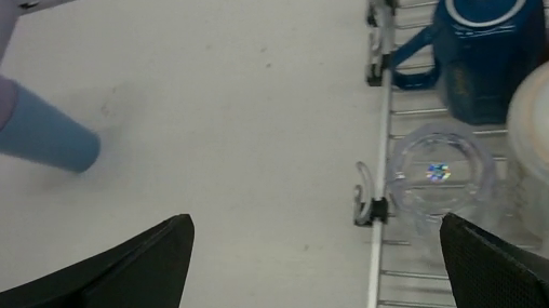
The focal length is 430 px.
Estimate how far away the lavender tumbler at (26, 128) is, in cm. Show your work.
Actual size: about 7.6 cm
Opposite edges: (19, 157), (36, 95)
Size in pixels = sqrt((36 - 19)^2 + (157 - 95)^2) = 64 px
Distance = focal length * actual size / size in pixels = 430 * 7.6 / 64 = 51.1 cm
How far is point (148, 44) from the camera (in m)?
0.62
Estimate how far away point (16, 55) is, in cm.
75.0
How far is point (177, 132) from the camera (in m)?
0.54
